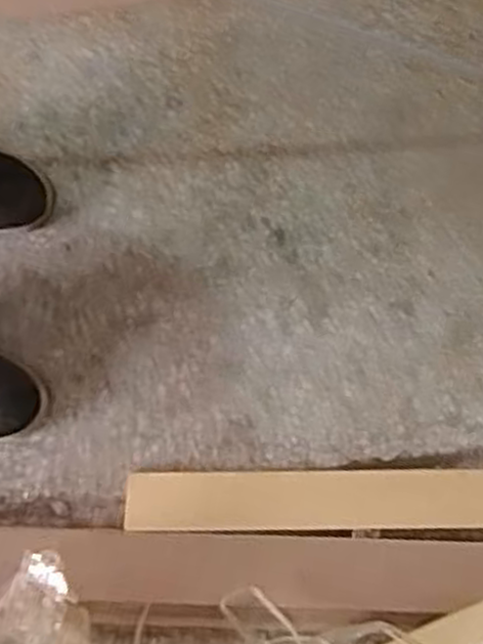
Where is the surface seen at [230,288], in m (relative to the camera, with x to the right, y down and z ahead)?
(-0.009, -0.048, 0.916)

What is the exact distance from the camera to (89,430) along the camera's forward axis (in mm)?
948

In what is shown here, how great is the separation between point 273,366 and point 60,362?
26.1 cm

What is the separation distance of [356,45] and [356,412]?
474mm

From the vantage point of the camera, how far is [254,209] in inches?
35.97

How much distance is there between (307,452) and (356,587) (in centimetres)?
15.5

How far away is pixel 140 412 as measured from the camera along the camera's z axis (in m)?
0.94

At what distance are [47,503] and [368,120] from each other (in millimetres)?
605

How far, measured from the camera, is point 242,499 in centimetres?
91.4

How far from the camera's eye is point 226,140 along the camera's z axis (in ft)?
3.02

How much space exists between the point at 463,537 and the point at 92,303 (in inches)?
20.84

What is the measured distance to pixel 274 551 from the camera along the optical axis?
2.964 feet

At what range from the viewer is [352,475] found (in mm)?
892

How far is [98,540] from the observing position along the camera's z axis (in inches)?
37.06

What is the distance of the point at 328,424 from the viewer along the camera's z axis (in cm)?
89.4

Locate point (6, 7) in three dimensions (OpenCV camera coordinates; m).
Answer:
(-0.323, -0.437, 0.981)

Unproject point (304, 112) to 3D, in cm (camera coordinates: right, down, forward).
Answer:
(8.2, -27.7, 90.0)

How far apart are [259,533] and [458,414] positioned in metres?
0.27
